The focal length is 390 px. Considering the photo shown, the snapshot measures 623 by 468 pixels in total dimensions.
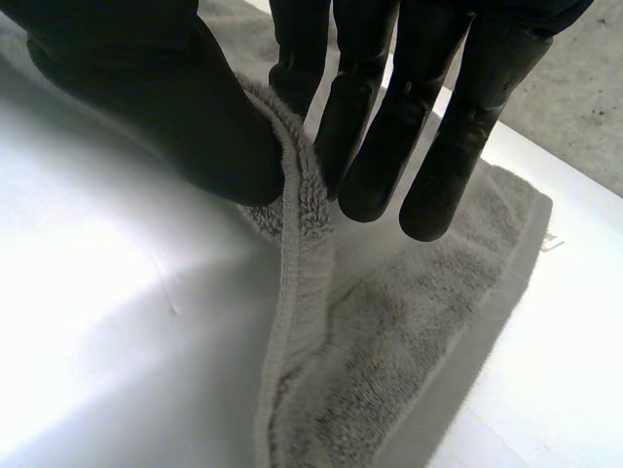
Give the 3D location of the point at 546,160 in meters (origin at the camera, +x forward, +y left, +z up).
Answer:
(0.558, -0.350, 0.103)

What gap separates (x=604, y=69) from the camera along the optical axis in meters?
0.517

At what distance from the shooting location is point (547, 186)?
0.488 m

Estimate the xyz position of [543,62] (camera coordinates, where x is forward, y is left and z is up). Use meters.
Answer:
(0.558, -0.346, 0.247)

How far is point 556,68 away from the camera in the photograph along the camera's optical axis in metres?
0.550

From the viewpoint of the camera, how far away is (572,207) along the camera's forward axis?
0.468 meters

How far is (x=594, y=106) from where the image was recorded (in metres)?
0.537

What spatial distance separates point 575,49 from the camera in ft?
1.740

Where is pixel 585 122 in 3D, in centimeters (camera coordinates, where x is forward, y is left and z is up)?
(54.8, -40.0, 15.6)

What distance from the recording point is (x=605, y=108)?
1.735ft

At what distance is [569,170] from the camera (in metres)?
0.557

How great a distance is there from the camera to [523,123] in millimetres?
598
